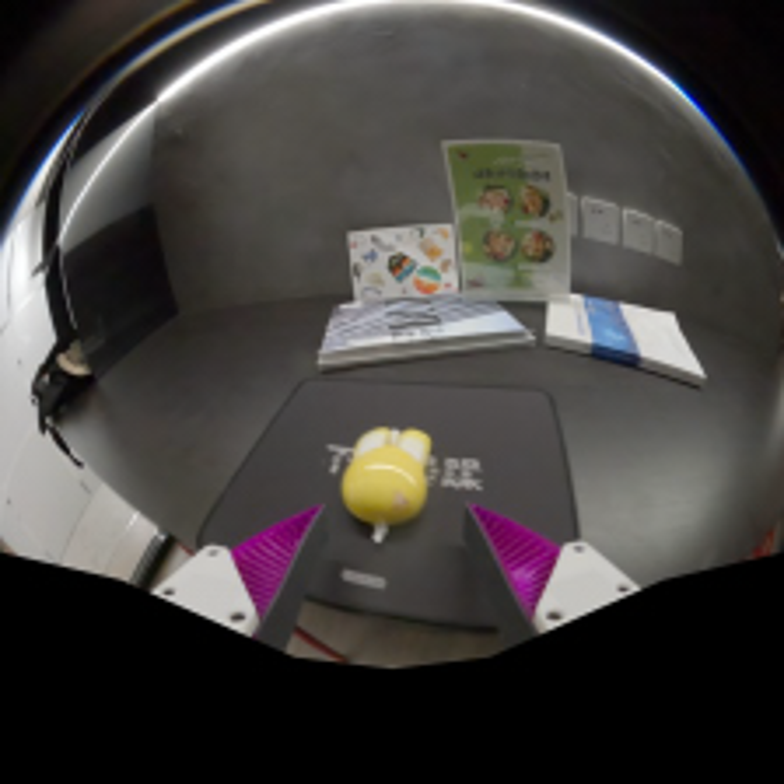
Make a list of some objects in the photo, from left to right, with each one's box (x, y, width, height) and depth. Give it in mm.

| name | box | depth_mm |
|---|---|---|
| black mat | [200, 382, 378, 244] | 256 |
| stack of magazines | [318, 298, 218, 73] | 464 |
| yellow toy | [343, 427, 87, 115] | 196 |
| white patterned card | [346, 224, 112, 77] | 574 |
| green brochure | [444, 140, 126, 161] | 421 |
| white book | [546, 294, 161, 91] | 363 |
| white wall socket | [581, 196, 39, 49] | 434 |

